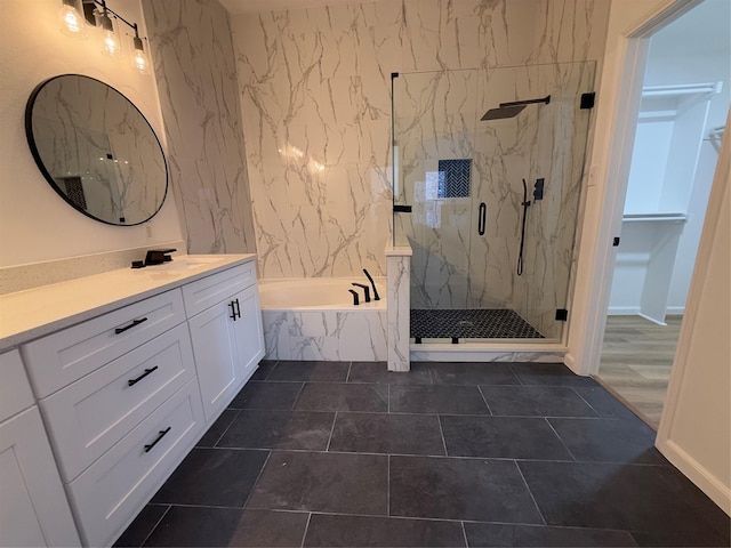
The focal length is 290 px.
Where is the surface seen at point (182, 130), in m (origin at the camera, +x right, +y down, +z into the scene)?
(-1.40, -1.09, 2.22)

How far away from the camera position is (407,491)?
4.17 feet

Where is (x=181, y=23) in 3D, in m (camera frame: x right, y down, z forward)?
(-1.39, -1.90, 2.21)

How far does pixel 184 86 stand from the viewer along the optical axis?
2240mm

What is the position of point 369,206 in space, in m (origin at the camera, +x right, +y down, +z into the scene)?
(0.04, -0.74, 3.18)

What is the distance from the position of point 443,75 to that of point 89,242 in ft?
10.2

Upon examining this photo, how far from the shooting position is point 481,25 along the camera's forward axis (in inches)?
109

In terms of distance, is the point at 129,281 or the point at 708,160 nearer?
the point at 129,281

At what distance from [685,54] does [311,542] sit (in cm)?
451

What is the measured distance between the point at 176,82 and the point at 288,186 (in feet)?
4.12

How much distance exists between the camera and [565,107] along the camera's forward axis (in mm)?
2250

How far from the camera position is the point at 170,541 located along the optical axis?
1.10 metres

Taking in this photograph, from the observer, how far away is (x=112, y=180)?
5.58ft

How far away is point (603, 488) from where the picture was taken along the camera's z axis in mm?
1263

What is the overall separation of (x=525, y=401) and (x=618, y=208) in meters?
1.32

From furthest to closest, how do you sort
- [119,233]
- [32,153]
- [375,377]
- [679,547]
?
[375,377] > [119,233] > [32,153] > [679,547]

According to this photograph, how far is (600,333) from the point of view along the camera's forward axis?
1992 mm

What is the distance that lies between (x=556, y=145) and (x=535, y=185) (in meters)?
0.45

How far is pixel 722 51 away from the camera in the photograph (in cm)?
253

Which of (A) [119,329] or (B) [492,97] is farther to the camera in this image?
(B) [492,97]

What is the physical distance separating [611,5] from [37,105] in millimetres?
3060

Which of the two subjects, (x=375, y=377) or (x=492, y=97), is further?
(x=492, y=97)

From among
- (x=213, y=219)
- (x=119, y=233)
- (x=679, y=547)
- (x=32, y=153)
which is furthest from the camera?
(x=213, y=219)
